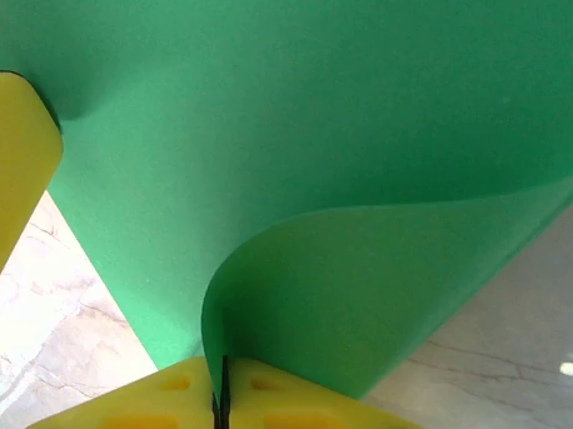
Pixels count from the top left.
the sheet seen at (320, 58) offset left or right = Right by 1.1 centimetres
